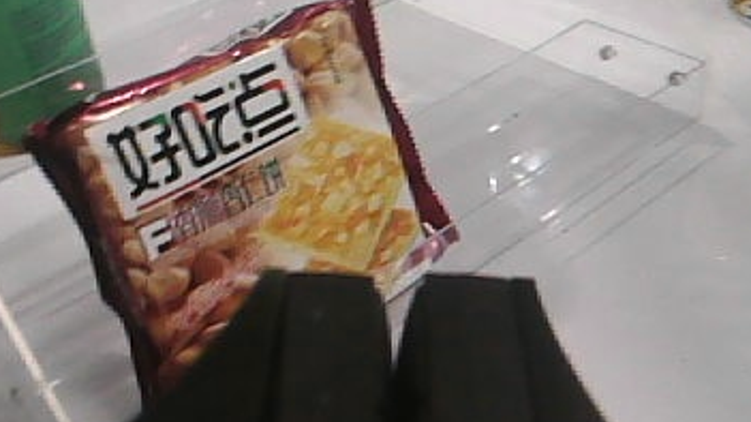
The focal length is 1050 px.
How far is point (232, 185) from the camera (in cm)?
37.9
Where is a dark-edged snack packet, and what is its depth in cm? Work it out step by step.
Pixel: (257, 157)
Endpoints: (92, 258), (405, 126)
Apparent span = √((405 - 92)² + (258 - 126)²) = 340 px
Real span ≈ 13.6 cm
Depth = focal length · real span / apparent span = 1050 · 13.6 / 340 = 42.0 cm
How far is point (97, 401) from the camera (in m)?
0.412
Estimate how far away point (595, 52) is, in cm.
61.6
